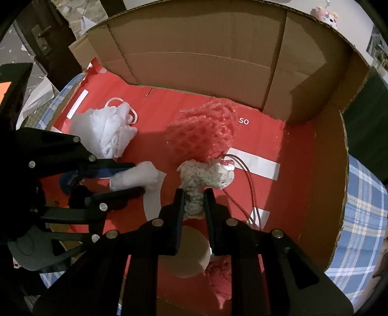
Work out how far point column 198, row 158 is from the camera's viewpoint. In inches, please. 5.4 in.
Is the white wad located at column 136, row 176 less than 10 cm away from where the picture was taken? No.
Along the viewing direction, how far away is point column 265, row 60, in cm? 11.2 cm.
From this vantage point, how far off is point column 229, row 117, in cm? 12.1 cm.
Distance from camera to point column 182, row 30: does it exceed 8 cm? Yes.
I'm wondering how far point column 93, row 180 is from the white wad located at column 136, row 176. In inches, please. 3.6 in.
